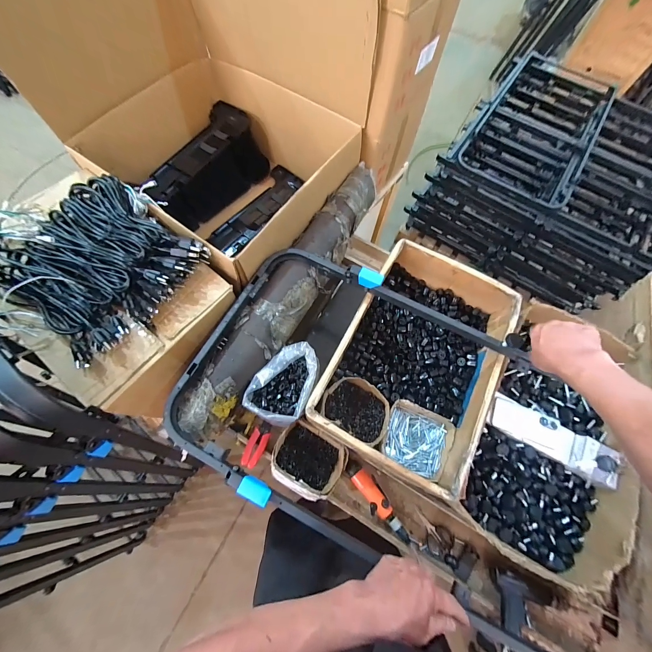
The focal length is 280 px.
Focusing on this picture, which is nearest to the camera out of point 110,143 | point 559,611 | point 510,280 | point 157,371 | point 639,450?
point 639,450

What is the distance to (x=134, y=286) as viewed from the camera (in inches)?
22.78

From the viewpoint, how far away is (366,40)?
606 millimetres

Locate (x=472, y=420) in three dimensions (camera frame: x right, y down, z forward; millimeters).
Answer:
(321, 207, 620)

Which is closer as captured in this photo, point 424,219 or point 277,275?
point 277,275

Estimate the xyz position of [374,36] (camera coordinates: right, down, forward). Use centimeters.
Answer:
(10.2, -60.7, 59.2)

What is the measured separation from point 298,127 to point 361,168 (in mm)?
252

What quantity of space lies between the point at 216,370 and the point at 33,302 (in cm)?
38.3

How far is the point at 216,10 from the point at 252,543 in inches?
67.59

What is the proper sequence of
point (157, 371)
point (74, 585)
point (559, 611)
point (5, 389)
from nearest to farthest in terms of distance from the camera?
point (5, 389), point (157, 371), point (559, 611), point (74, 585)

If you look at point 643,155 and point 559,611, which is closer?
point 559,611

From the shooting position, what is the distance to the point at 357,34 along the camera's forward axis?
604mm

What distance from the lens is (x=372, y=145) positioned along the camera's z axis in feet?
2.649

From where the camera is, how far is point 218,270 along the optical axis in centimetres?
64.1

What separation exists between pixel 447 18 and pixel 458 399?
3.106 feet

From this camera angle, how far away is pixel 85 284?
58.2 centimetres

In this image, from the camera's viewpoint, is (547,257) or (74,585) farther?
(547,257)

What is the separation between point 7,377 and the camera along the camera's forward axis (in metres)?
0.397

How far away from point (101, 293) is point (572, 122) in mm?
2624

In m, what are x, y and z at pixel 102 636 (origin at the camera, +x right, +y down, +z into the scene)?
(-0.871, 1.211, 1.103)

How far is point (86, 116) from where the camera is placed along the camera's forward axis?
0.712 metres

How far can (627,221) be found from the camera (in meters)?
1.519

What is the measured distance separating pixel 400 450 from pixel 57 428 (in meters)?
0.669
